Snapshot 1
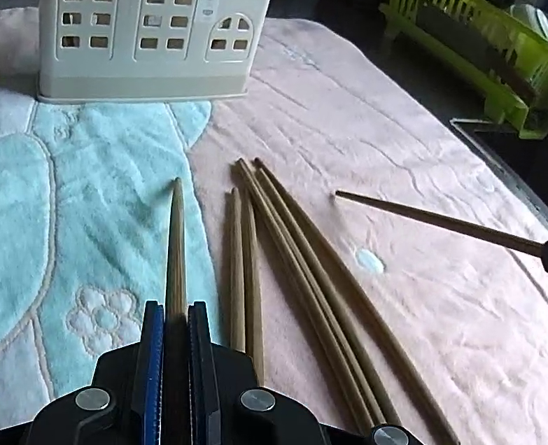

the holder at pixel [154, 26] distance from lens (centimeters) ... 30.1
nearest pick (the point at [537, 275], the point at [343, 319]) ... point at [343, 319]
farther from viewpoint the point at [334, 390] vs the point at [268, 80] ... point at [268, 80]
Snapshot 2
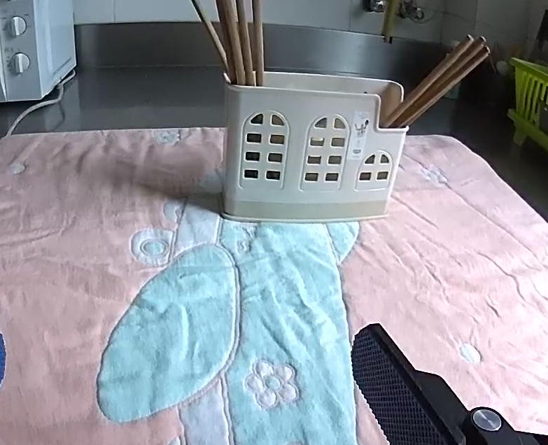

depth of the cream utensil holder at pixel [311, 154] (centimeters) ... 42.7
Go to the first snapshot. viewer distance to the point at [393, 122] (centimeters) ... 45.6
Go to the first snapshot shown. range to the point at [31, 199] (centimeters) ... 22.9
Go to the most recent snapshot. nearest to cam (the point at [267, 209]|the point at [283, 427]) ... point at [283, 427]
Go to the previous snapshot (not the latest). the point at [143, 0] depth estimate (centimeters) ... 28.0
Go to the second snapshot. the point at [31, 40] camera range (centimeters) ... 67.0
